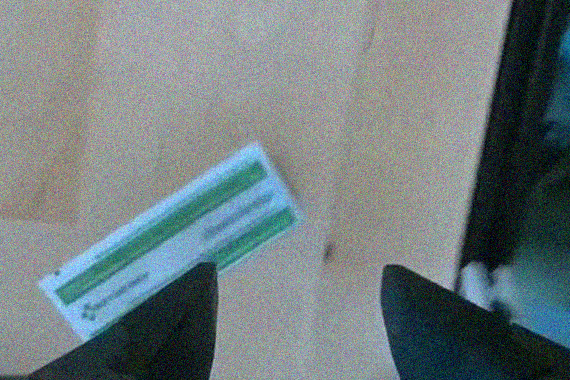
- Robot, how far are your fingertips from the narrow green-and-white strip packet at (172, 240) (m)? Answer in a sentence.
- The distance separating the narrow green-and-white strip packet at (172, 240) from the fingertips is 0.065 m.
